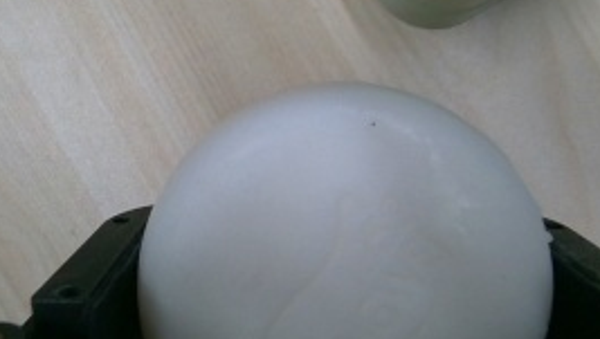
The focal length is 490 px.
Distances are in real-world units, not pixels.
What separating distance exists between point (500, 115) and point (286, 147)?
0.362ft

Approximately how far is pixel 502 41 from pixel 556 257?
9.5cm

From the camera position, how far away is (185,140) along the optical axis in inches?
6.08

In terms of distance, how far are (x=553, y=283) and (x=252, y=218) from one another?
51mm

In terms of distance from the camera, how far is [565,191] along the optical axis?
0.515 ft

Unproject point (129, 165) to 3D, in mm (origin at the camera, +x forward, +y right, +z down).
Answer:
(154, -55, -1)

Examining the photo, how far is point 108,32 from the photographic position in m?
0.154

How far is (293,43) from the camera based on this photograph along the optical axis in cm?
15.5

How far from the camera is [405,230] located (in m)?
0.066

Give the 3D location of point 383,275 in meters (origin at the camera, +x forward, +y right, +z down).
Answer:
(0.066, 0.011, 0.014)

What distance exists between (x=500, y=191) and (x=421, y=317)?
0.84 inches

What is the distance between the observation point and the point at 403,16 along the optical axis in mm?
152

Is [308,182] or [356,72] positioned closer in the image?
[308,182]

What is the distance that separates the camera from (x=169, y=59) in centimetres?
15.4

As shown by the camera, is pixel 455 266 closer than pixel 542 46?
Yes

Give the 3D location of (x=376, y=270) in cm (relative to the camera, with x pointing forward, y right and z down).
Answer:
(6.6, 1.0, 1.4)

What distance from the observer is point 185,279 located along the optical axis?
6.9cm

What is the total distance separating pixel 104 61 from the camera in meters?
0.154

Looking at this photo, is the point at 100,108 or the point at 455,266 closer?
the point at 455,266

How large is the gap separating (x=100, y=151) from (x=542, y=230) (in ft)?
0.422
